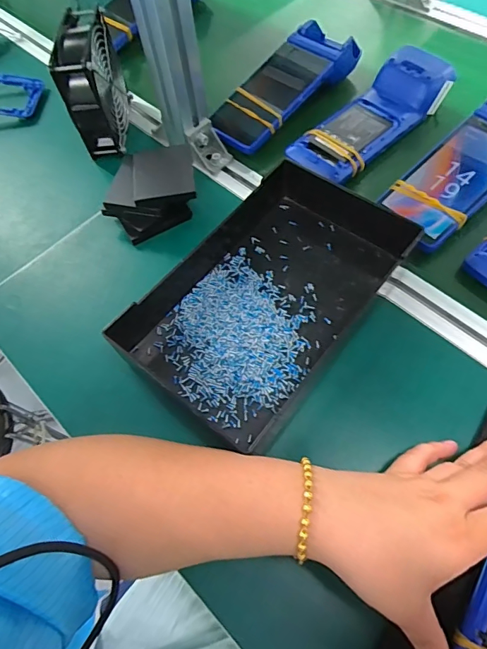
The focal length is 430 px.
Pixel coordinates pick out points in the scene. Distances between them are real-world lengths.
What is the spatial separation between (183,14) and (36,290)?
0.31m

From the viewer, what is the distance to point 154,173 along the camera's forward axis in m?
0.47

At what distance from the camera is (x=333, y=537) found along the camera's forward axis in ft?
0.84

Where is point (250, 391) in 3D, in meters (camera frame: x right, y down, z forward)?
(0.006, 0.058, 0.374)

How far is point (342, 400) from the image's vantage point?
370 mm

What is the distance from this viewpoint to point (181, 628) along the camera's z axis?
0.43 metres

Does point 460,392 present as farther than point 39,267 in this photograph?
No

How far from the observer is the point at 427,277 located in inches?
17.36

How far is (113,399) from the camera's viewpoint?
434mm

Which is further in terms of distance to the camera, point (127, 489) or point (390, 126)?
point (390, 126)

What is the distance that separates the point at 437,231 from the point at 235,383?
0.832ft

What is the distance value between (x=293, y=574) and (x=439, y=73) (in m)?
0.55

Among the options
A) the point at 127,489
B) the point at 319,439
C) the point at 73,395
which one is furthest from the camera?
the point at 73,395

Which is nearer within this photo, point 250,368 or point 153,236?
point 250,368

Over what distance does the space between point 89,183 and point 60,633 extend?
45.5 centimetres

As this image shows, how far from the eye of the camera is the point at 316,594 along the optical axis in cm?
30.3

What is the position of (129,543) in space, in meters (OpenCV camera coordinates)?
(-0.073, 0.141, 0.275)

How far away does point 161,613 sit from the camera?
0.45m

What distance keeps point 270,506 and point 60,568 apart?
0.13 m

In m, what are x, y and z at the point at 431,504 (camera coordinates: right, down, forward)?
(0.120, 0.114, 0.272)

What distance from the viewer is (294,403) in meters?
0.37

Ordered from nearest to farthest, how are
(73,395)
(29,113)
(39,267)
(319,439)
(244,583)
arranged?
(244,583), (319,439), (73,395), (39,267), (29,113)

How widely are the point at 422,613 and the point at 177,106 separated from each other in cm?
49.8
